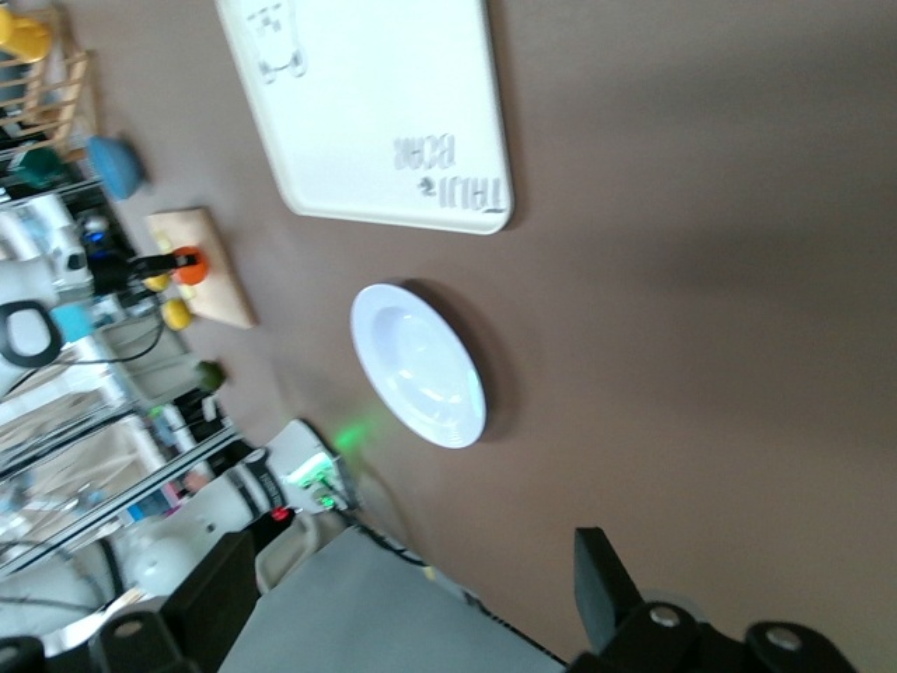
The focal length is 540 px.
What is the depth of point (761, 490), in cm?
41.9
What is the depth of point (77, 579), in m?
0.860
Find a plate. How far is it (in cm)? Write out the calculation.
Pixel: (418, 368)
Opposite edges: (366, 288), (469, 443)
Size in the image = √((469 − 366)² + (443 − 288)²) = 186 px
True size ≈ 21.7 cm
Distance from the camera = focal length × true size ÷ size in the image = 540 × 21.7 ÷ 186 = 63.0 cm
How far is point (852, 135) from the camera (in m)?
0.277
